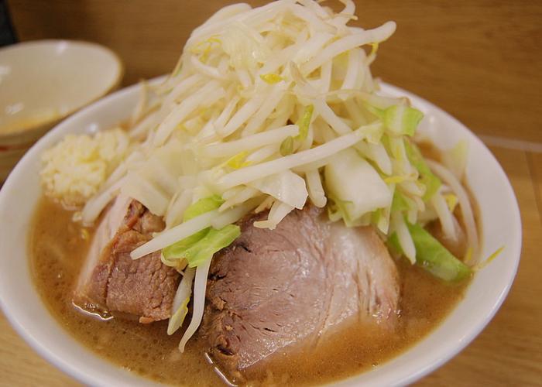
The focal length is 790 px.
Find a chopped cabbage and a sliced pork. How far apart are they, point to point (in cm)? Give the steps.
Chopped cabbage: at (355, 185), depth ≈ 31.9 cm
Sliced pork: at (295, 288), depth ≈ 31.5 cm
Offset in the image plane ≈ 4.8 cm
Depth offset = 31.9 − 31.5 = 0.4 cm
Straight-line distance = √(offset in the image plane² + depth offset²) = √(4.8² + 0.4²) = 4.8 cm
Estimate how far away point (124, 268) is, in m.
0.319
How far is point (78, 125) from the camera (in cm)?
42.1
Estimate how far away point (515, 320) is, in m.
0.359
